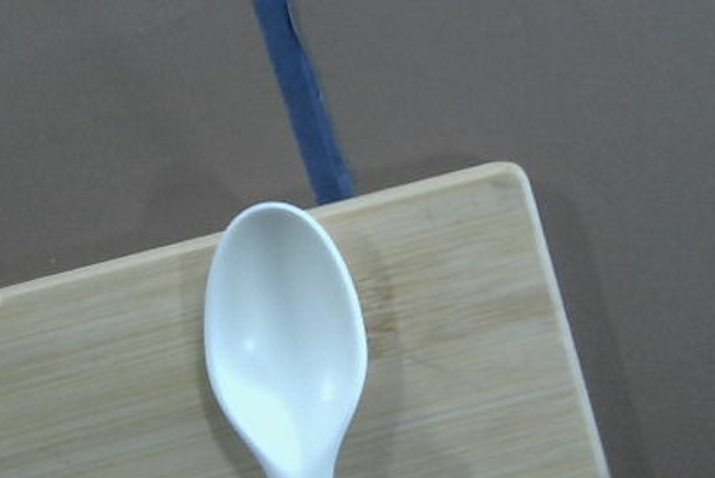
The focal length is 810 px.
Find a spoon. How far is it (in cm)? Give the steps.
Position in the image: (285, 348)
Opposite edges: (212, 385), (361, 385)
Span in pixels = 361 - 212 = 149 px
Physical span ≈ 3.1 cm
Distance = focal length * physical span / span in pixels = 810 * 3.1 / 149 = 16.9 cm
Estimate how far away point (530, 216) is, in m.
0.180
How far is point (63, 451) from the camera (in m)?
0.175
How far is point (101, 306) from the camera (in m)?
0.177
